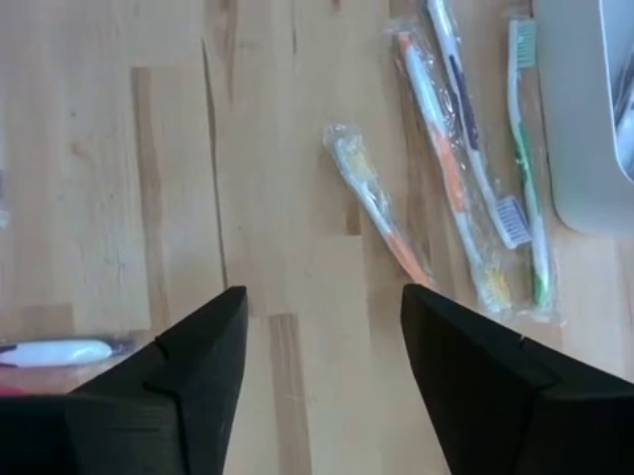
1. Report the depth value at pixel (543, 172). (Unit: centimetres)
28.8cm
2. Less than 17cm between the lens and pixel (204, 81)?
no
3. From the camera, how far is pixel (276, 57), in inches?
10.3in
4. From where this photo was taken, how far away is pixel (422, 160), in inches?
10.9in
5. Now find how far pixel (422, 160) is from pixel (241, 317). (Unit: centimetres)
21.1cm
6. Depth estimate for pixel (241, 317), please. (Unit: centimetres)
9.4cm
